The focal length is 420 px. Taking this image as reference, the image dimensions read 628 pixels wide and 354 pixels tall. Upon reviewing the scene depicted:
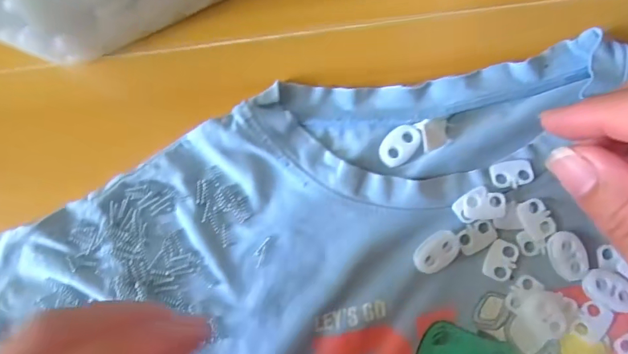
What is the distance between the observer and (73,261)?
213mm

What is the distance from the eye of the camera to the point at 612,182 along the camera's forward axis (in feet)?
0.422

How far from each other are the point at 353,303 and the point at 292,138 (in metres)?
0.085

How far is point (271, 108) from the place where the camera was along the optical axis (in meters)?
0.209

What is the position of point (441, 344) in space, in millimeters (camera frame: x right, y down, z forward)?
(59, 77, 193)

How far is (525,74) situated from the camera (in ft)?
0.670

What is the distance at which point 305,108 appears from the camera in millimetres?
212

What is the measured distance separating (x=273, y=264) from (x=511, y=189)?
119 mm

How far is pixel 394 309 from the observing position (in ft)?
0.642

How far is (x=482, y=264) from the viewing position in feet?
0.638

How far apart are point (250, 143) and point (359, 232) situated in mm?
69

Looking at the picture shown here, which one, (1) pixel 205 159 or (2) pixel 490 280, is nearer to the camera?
(2) pixel 490 280

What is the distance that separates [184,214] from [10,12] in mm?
116

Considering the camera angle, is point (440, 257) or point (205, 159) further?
point (205, 159)

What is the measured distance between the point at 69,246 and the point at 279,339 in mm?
118

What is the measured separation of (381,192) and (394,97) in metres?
0.049

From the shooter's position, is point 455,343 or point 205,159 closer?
point 455,343

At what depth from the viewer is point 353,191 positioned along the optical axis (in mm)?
202

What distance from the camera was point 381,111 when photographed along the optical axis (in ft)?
0.685

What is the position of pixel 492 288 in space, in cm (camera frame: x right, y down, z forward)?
(8.2, 5.1, 19.3)

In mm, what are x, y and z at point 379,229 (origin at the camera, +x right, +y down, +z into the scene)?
(31, 25, 201)
